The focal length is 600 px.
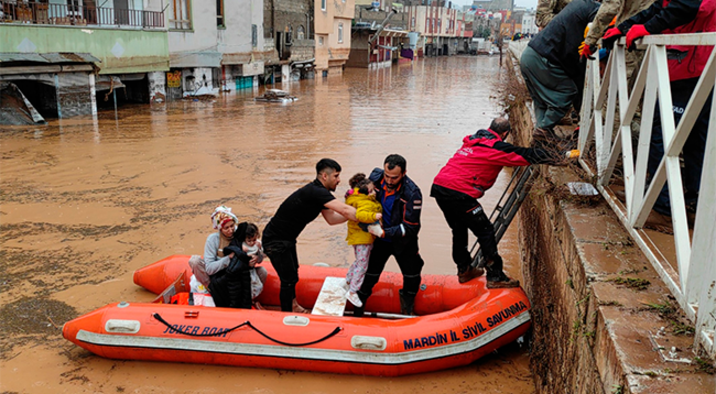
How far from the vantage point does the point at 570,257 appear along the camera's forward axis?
3705 mm

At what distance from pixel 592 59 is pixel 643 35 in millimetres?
1320

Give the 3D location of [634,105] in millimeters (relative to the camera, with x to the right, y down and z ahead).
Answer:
(1740, -577, 3758)

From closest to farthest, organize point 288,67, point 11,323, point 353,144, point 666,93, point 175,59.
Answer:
point 666,93, point 11,323, point 353,144, point 175,59, point 288,67

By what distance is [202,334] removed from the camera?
4.95 m

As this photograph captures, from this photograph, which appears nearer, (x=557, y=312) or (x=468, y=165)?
(x=557, y=312)

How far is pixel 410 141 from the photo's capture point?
1644 centimetres

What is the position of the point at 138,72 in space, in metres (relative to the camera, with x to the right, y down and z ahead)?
(-7.94, -4.51, 21.55)

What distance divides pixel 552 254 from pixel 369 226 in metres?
1.51

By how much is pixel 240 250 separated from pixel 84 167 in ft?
27.5

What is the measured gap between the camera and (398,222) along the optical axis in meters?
5.11

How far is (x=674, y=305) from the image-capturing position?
2.82m

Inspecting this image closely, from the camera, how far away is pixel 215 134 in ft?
55.2

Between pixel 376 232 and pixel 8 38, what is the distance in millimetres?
15627

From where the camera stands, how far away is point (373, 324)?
489 centimetres

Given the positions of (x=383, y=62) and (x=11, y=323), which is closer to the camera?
(x=11, y=323)

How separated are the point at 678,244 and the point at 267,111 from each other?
2017cm

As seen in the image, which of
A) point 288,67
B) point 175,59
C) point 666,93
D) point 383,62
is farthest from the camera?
point 383,62

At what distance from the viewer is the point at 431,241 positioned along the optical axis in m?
8.59

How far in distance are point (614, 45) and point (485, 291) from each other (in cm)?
234

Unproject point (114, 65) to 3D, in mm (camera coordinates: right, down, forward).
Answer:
(-8322, -4501, 20359)

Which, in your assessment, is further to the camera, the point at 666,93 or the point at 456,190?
the point at 456,190

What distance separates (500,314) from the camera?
4883 millimetres
